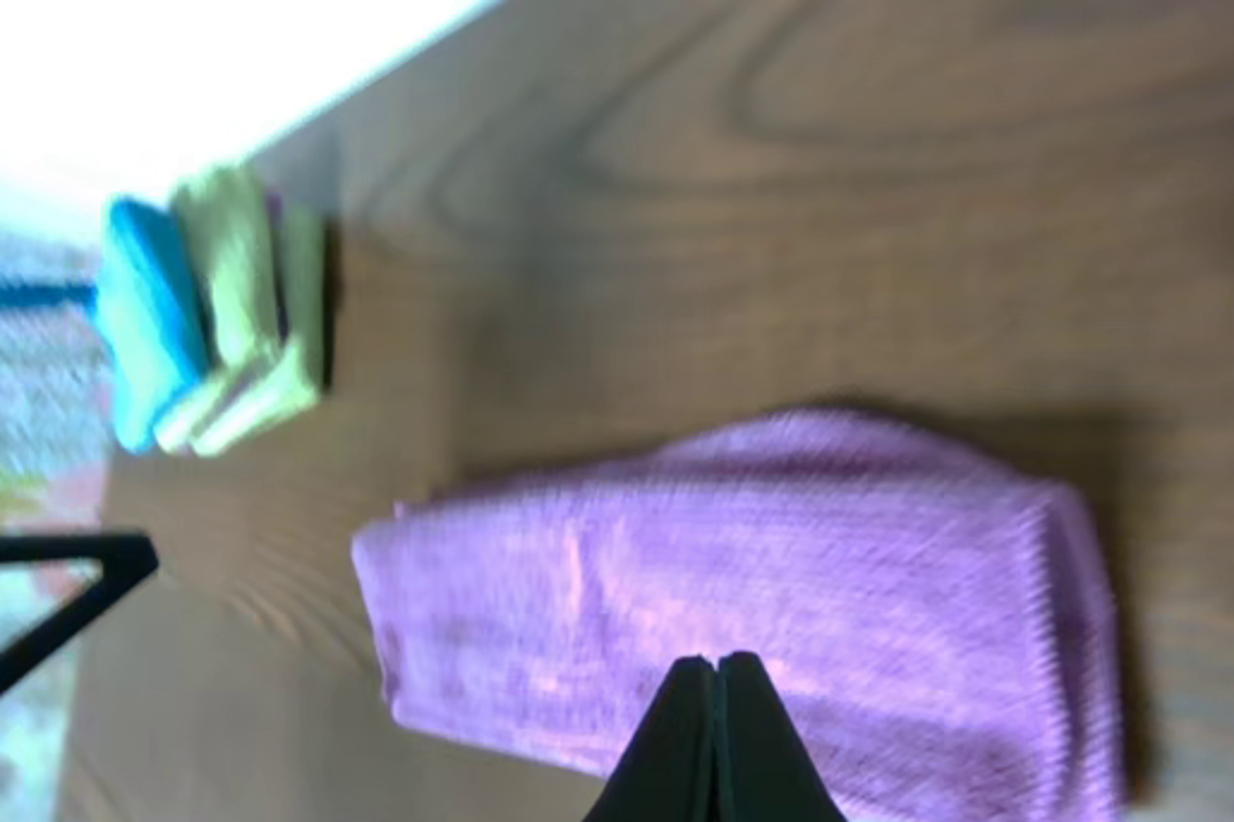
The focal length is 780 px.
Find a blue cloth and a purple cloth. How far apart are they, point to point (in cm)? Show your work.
Blue cloth: at (147, 288), depth ≈ 43.9 cm
Purple cloth: at (818, 540), depth ≈ 19.5 cm
Difference in the image plane ≈ 36.3 cm
Depth difference = 43.9 - 19.5 = 24.4 cm
Straight-line distance = sqrt(difference in the image plane^2 + depth difference^2) = sqrt(36.3^2 + 24.4^2) = 43.7 cm
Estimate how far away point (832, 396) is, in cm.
23.7
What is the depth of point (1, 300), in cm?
91.4
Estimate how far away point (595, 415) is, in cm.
30.6
